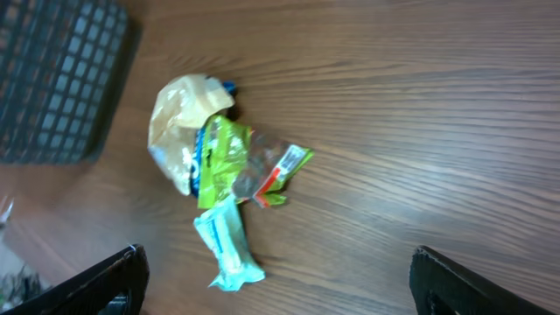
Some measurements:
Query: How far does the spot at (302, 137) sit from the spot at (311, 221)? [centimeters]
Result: About 11.8 centimeters.
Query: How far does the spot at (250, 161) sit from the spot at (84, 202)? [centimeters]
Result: About 46.4 centimeters.
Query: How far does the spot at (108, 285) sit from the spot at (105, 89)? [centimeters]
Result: About 62.2 centimeters.
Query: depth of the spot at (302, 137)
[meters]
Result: About 0.409 meters.
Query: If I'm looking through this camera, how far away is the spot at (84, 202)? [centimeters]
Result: About 62.7 centimeters.
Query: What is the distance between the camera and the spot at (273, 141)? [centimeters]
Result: About 40.3 centimeters.
